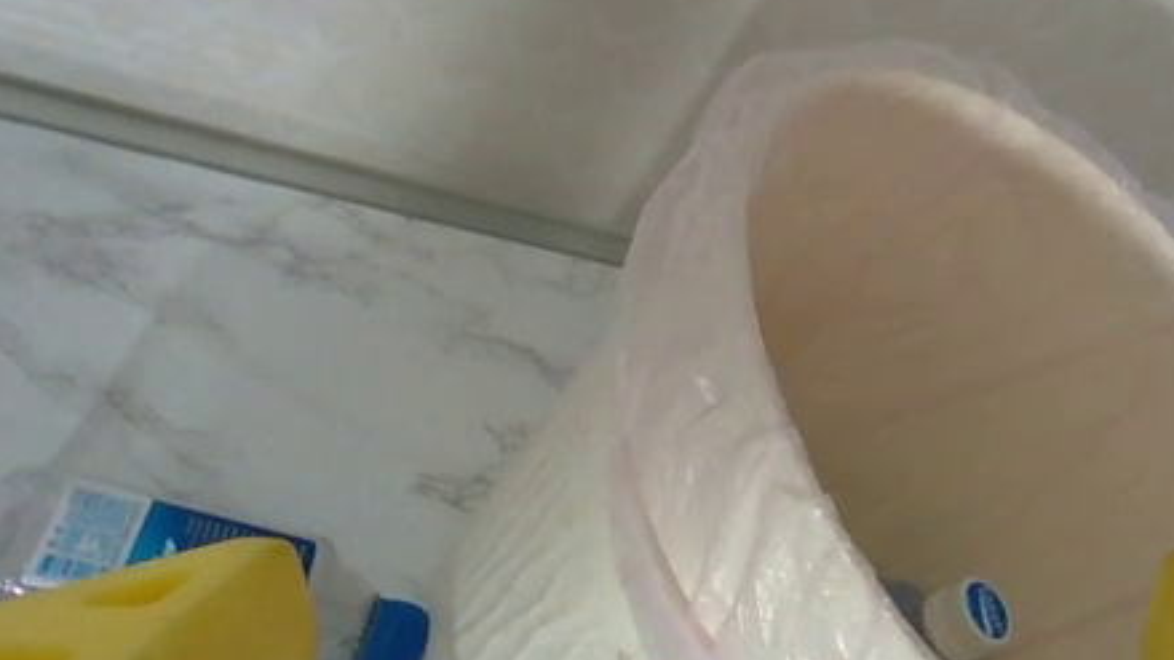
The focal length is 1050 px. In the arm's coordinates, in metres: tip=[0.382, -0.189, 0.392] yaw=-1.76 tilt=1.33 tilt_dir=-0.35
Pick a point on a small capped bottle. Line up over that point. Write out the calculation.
Small capped bottle: pixel (964, 615)
Where the gripper would land: below the picture
Gap right in the picture ~ 0.251 m
Gap up in the picture ~ 0.151 m
Picture right, in the arm's axes = (cos(yaw), sin(yaw)) = (cos(-1.76), sin(-1.76)) = (-0.188, -0.982)
Picture up, in the arm's axes = (-sin(yaw), cos(yaw)) = (0.982, -0.188)
Move = gap right * picture right + gap up * picture up = 0.251 * (-0.188, -0.982) + 0.151 * (0.982, -0.188) = (0.101, -0.275) m
Target = tip + move = (0.382, -0.189) + (0.101, -0.275) = (0.483, -0.464) m
Distance to move = sqrt(0.101**2 + (-0.275)**2) = 0.293 m
Lined up before the move (within 0.02 m)? 0.293 >= 0.02, so no
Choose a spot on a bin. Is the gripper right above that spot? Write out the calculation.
Bin: pixel (1044, 362)
Where the gripper would land: below the picture
Gap right in the picture ~ 0.257 m
Gap up in the picture ~ 0.243 m
Picture right, in the arm's axes = (cos(yaw), sin(yaw)) = (cos(-1.76), sin(-1.76)) = (-0.188, -0.982)
Picture up, in the arm's axes = (-sin(yaw), cos(yaw)) = (0.982, -0.188)
Move = gap right * picture right + gap up * picture up = 0.257 * (-0.188, -0.982) + 0.243 * (0.982, -0.188) = (0.190, -0.298) m
Target = tip + move = (0.382, -0.189) + (0.190, -0.298) = (0.572, -0.487) m
Distance to move = sqrt(0.190**2 + (-0.298)**2) = 0.353 m
Lined up (within 0.02 m)? 0.353 >= 0.02, so no
